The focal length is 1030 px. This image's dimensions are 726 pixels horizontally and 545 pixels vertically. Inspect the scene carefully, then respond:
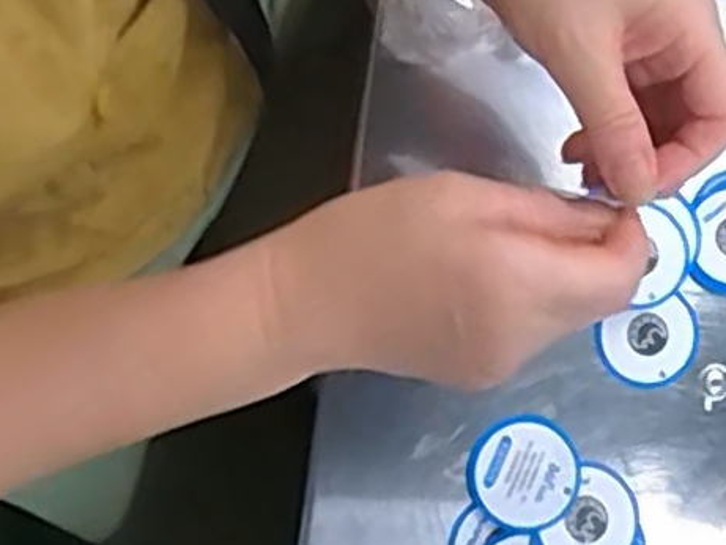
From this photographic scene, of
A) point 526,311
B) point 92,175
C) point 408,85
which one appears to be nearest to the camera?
point 526,311

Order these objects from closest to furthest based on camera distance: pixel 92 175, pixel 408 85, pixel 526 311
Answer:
pixel 526 311, pixel 92 175, pixel 408 85

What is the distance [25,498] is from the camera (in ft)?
2.21

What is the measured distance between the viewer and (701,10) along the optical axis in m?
0.33

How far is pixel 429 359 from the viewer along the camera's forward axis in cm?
34.2

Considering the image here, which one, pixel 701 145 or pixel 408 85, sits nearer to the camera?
pixel 701 145

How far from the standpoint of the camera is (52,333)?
34.2 cm

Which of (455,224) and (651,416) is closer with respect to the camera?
(455,224)

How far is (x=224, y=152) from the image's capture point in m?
0.54

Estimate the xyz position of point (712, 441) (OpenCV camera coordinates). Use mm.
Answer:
(166, 81, 473)

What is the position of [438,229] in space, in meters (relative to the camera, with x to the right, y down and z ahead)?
(0.024, -0.013, 0.318)

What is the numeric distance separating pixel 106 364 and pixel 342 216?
0.281ft

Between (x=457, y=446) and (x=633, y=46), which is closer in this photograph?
(x=633, y=46)

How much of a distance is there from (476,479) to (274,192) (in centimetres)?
20.7

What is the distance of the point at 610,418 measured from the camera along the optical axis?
469 millimetres

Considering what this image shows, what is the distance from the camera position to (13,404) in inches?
13.46

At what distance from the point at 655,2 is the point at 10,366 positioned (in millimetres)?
236

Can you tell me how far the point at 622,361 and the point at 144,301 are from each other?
0.758ft

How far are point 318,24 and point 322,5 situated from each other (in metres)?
0.01

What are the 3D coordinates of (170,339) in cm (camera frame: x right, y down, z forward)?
(-5.8, 2.0, 33.8)

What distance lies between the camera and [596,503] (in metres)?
0.46

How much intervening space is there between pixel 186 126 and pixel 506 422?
0.20m

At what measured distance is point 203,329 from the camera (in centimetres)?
33.7
